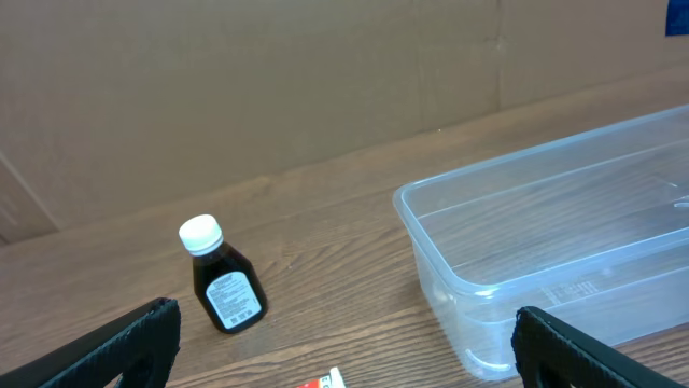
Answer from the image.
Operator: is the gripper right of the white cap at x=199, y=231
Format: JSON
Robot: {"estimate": true}
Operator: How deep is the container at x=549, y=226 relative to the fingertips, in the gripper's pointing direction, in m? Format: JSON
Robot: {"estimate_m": 0.229}
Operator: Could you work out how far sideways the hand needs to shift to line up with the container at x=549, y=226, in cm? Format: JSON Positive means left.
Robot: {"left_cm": -20.4}
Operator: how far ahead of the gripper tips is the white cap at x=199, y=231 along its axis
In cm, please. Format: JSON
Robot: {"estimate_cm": 16.4}
